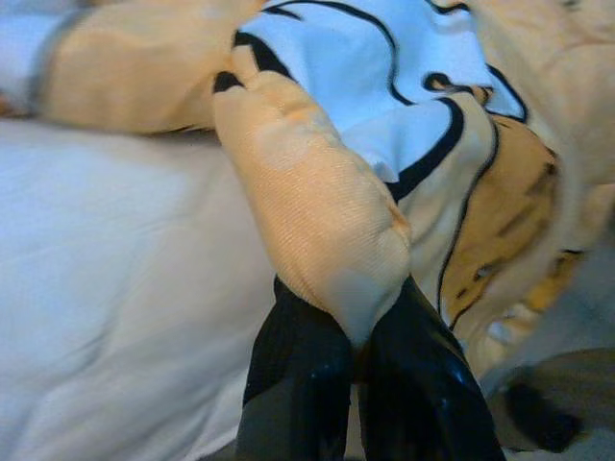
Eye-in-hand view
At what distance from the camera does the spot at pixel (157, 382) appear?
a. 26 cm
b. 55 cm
a.
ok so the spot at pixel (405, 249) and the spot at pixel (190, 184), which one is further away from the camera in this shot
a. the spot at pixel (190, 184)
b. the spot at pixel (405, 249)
a.
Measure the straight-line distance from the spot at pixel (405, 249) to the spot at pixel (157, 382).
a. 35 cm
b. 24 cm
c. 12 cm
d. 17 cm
b.
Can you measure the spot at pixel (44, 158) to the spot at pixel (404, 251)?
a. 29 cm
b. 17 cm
a.
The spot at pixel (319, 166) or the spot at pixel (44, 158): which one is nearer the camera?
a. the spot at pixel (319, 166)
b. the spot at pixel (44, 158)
a.
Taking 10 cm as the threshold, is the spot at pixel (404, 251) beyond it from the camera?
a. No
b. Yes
a.
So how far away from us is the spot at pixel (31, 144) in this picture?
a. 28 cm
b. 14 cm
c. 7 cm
a.
